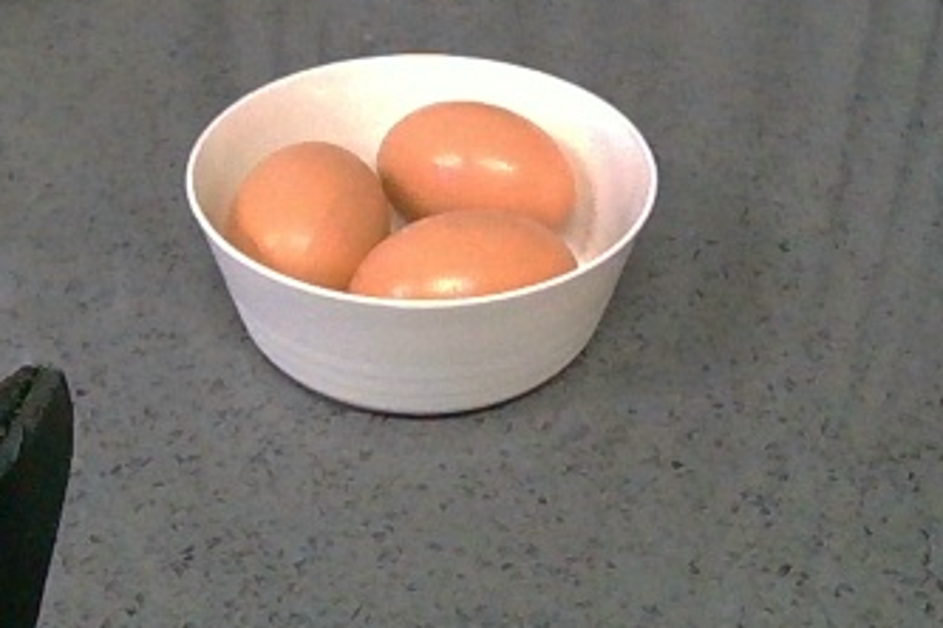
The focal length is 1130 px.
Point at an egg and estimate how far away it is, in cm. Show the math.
Position in the image: (463, 253)
Edges: (369, 254), (570, 254)
Apparent span = 570 - 369 = 201 px
Real span ≈ 4.7 cm
Depth = focal length × real span / apparent span = 1130 × 4.7 / 201 = 26.4 cm
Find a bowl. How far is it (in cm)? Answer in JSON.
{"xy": [412, 357], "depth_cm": 24.8}
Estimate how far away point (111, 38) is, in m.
0.456
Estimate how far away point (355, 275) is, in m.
0.271
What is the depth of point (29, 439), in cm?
9.1
